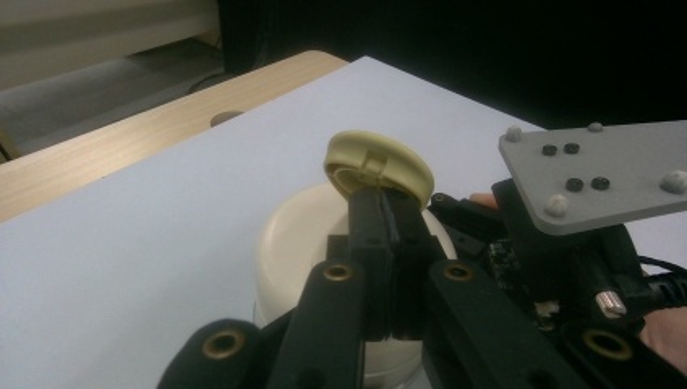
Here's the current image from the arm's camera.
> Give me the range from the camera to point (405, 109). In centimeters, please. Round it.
44
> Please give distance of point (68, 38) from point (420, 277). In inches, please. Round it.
60
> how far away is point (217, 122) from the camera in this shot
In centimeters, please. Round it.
41
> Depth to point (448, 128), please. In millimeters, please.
422
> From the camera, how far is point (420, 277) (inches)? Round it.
3
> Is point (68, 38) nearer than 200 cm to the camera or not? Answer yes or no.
Yes
